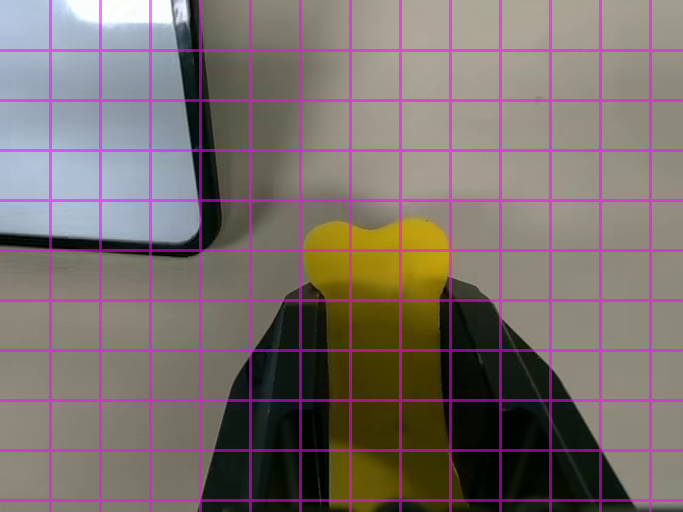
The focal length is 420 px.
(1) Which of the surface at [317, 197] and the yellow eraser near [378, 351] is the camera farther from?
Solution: surface at [317, 197]
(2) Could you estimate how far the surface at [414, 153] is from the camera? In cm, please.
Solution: 11.9
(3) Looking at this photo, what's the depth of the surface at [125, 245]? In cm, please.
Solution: 11.9
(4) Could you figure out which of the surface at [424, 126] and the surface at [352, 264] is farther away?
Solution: surface at [424, 126]
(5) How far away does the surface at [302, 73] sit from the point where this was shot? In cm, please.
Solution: 11.0
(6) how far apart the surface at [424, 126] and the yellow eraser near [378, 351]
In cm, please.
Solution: 6.6
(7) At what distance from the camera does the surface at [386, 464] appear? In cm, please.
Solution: 8.4
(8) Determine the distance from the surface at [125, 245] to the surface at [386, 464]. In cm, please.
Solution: 9.0
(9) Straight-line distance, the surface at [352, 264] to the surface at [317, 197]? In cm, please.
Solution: 3.8
